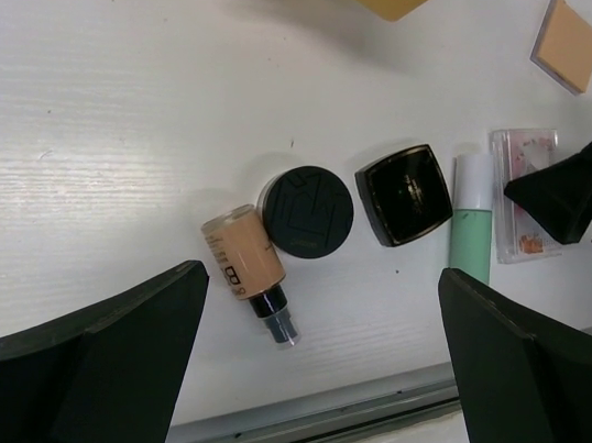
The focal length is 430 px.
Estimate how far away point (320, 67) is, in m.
0.31
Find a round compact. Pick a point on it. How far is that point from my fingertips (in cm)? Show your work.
Where the fingertips would meet: at (320, 273), depth: about 14.9 cm
Round compact: at (307, 203), depth: about 28.3 cm
Forward = object depth - fingertip depth = 28.3 - 14.9 = 13.4 cm
Right of the fingertips: about -1.4 cm
Down from the fingertips: about -3.0 cm
Distance = sqrt(forward^2 + right^2 + down^2) = sqrt(13.4^2 + (-1.4)^2 + (-3.0)^2) = 13.8 cm
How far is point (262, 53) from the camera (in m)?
0.30
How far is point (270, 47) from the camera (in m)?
0.30
